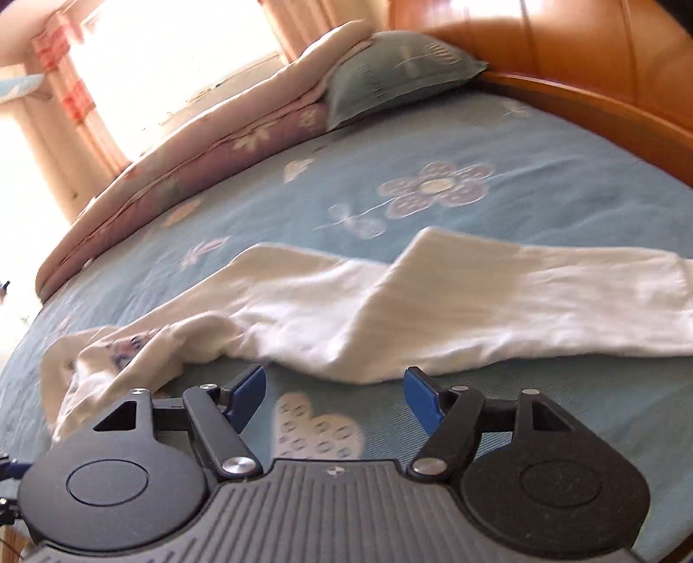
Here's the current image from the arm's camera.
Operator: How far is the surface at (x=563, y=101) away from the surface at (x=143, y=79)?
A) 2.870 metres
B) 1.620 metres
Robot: A
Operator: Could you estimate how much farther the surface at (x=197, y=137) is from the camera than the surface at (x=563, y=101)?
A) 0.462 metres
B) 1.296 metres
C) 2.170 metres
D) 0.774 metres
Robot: A
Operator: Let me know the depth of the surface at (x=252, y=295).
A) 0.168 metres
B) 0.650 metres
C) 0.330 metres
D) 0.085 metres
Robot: C
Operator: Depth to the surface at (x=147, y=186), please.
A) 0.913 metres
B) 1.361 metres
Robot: A
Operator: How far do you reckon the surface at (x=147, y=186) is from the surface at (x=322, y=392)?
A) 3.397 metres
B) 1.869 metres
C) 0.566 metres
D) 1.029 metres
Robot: D
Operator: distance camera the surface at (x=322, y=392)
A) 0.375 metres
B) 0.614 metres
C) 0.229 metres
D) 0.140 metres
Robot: C
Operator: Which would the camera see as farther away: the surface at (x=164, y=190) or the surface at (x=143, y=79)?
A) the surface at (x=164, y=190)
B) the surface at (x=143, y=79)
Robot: B
